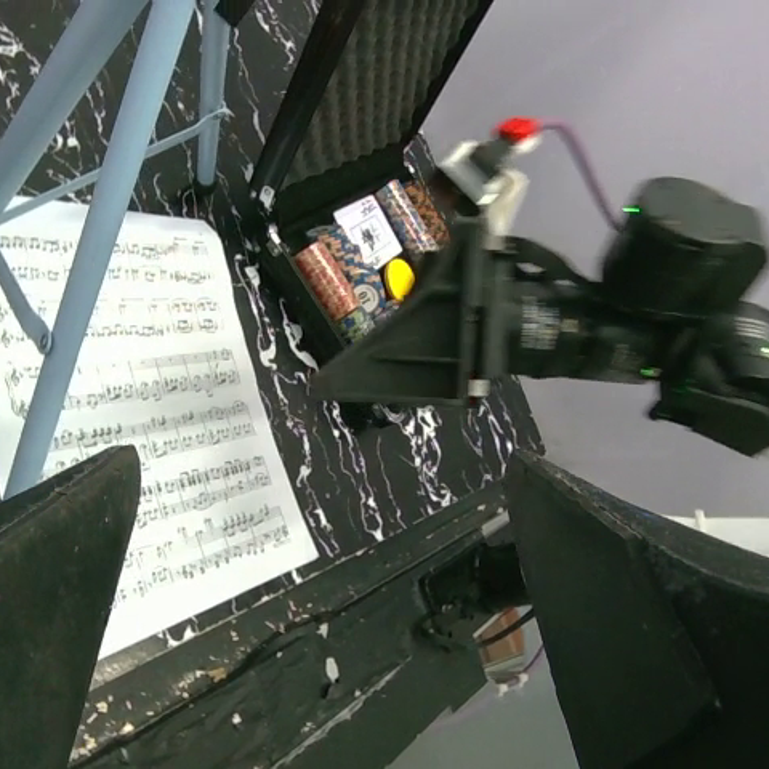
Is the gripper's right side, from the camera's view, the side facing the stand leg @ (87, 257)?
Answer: no
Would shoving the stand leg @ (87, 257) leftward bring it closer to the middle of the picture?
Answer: no
